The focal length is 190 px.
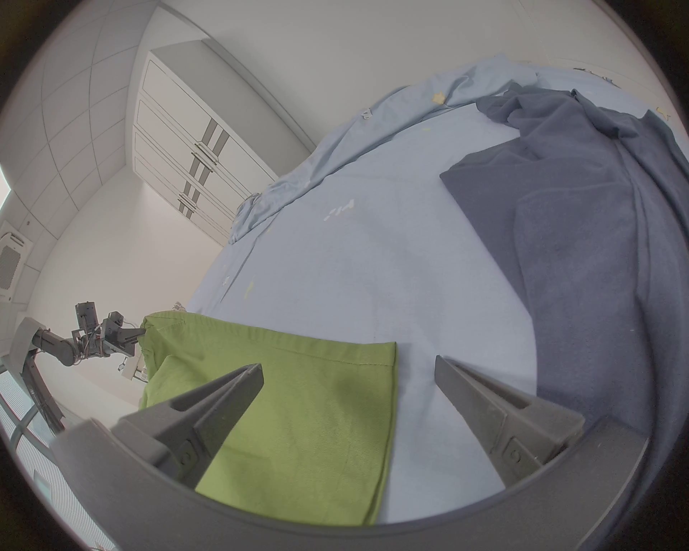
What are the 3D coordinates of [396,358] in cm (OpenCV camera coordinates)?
(2.9, 4.6, 9.5)

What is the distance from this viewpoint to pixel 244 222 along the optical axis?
841 mm

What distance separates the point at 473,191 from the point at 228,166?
1.544m

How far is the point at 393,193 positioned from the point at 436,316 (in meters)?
0.159

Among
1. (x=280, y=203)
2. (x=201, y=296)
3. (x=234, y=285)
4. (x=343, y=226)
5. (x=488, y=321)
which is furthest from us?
(x=201, y=296)

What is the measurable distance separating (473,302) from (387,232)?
0.327ft

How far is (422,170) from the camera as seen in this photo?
0.194m

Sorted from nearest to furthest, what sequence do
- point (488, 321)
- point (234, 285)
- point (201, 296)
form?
point (488, 321) → point (234, 285) → point (201, 296)

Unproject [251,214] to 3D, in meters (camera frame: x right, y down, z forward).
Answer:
(-0.425, -0.279, 0.779)

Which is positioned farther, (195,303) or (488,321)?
(195,303)

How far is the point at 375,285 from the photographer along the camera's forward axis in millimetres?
137

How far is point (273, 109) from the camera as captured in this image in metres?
1.113

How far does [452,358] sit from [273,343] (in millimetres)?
142

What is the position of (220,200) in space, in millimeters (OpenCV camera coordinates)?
(-1109, -674, 1422)

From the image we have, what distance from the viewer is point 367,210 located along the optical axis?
8.34 inches

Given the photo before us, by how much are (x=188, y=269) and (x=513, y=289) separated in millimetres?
2947

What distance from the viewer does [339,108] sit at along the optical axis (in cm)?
106.5

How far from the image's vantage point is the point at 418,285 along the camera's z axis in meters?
0.115

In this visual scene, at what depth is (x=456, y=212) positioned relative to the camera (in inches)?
5.04

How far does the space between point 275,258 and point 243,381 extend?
0.865 feet

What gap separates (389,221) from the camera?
0.569 ft

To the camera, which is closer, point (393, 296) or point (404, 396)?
point (404, 396)

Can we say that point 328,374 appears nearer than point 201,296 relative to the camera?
Yes
